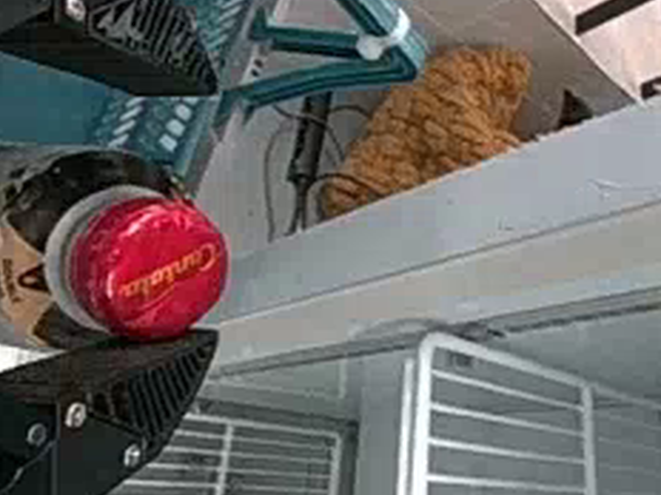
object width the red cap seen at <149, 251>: 1.3 in
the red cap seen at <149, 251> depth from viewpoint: 5.8 in
